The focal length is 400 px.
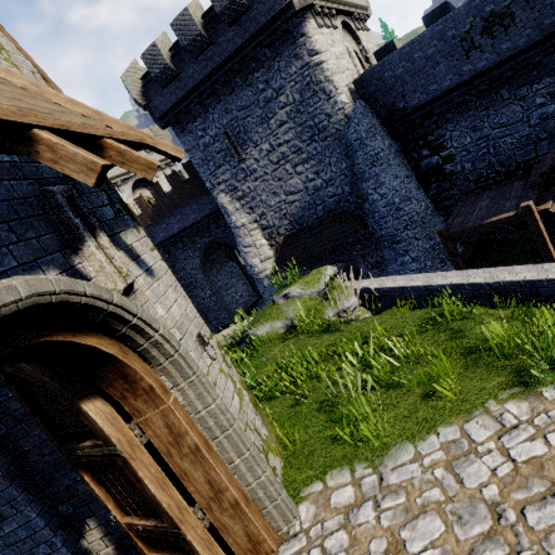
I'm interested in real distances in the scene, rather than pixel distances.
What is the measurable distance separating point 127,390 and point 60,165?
7.62 ft

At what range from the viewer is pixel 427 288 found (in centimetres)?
872

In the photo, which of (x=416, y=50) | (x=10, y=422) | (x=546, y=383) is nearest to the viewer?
(x=546, y=383)

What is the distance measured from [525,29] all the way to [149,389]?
1741cm

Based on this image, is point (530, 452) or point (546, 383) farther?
point (546, 383)

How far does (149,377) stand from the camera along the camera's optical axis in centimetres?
420

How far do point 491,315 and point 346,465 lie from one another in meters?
3.53

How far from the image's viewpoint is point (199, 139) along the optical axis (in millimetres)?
21995

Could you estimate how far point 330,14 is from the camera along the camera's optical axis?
18467 mm

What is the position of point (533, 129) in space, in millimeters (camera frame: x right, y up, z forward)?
(10541, 6107, 15672)

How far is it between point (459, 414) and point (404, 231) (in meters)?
14.4

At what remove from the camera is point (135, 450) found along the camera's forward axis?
14.2 feet

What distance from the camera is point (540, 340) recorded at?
16.0ft

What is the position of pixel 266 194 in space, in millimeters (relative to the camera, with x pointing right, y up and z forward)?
(-570, 4597, 21788)

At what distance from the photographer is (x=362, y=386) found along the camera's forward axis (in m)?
6.62

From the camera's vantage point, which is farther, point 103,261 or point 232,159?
point 232,159

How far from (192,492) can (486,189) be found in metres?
16.6

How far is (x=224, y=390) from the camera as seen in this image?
544cm

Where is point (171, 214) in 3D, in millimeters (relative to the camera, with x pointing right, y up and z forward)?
(-7765, 4706, 29643)

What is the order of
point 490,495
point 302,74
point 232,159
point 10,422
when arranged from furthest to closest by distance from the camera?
1. point 232,159
2. point 302,74
3. point 10,422
4. point 490,495

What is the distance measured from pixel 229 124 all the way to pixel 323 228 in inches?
290

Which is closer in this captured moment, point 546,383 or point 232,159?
point 546,383

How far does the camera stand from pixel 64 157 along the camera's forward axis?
9.37 feet
